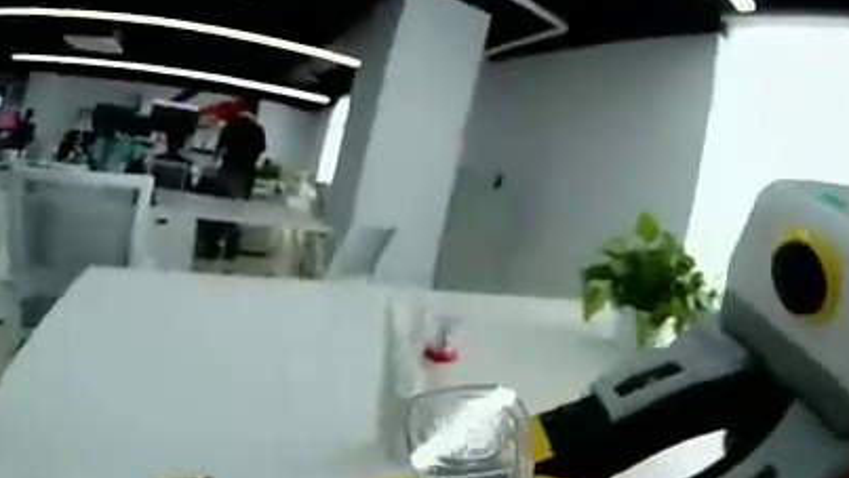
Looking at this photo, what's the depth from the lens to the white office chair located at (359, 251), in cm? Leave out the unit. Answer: 193.1
